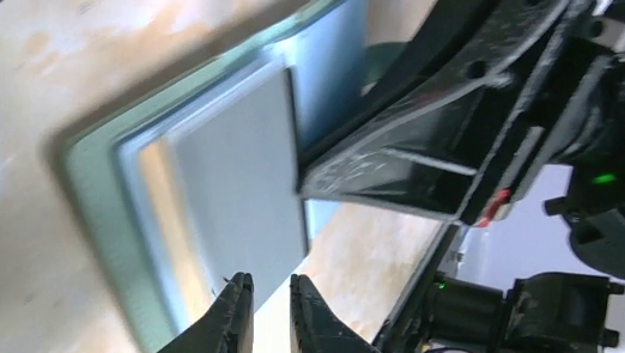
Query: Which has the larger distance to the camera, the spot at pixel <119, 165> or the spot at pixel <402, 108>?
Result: spot at pixel <402, 108>
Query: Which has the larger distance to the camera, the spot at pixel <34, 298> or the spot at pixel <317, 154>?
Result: spot at pixel <317, 154>
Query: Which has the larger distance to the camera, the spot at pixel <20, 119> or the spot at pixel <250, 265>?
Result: spot at pixel <250, 265>
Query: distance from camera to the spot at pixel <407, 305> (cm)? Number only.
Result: 43.7
